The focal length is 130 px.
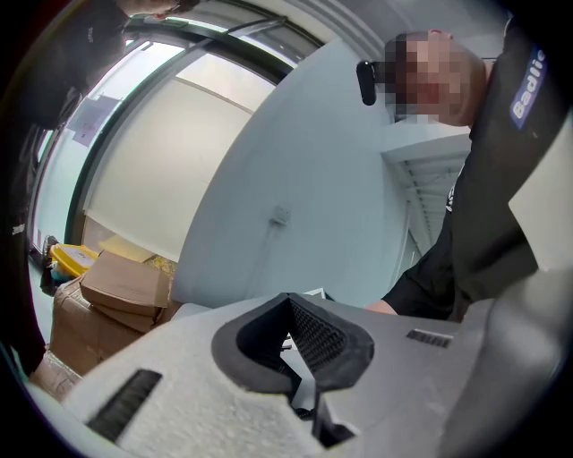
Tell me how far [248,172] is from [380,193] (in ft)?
3.909

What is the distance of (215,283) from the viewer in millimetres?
542

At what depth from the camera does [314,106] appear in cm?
73.2

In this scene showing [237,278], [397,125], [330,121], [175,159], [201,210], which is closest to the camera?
[201,210]

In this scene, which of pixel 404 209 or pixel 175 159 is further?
pixel 404 209

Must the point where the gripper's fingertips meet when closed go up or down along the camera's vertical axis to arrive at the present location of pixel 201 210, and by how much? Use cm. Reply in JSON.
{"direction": "up", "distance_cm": 12.3}

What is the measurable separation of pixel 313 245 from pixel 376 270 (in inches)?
35.72

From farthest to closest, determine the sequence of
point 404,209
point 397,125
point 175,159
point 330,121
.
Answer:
point 404,209 > point 397,125 > point 330,121 > point 175,159

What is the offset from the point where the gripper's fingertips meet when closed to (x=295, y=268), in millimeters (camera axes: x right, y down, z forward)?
(44, 180, 630)

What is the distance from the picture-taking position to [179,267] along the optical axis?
45.7 cm

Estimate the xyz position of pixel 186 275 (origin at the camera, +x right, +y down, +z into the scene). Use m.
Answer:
(-0.420, 0.204, 0.473)

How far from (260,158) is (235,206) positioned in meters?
0.265

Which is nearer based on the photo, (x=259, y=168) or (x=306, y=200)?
(x=259, y=168)

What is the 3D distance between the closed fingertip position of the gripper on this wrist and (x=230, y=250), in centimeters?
53.3

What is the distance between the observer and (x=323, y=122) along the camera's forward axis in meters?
0.772

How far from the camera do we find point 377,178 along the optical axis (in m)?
1.089

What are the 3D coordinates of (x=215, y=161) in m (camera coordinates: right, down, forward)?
(-0.476, -0.442, 0.787)

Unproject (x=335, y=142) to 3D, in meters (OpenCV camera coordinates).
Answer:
(0.339, -0.595, 0.823)

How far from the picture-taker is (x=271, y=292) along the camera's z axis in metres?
0.681

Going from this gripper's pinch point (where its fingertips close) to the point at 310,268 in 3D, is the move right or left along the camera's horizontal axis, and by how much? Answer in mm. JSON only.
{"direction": "right", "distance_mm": 134}

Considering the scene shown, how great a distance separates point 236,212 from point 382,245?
54.23 inches

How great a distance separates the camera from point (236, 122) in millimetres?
809

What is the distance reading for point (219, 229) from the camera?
544 mm

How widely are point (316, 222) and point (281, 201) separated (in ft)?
0.820

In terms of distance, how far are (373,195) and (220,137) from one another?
130.8 cm

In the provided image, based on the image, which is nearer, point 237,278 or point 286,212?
point 237,278

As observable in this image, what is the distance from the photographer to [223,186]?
53.6 centimetres
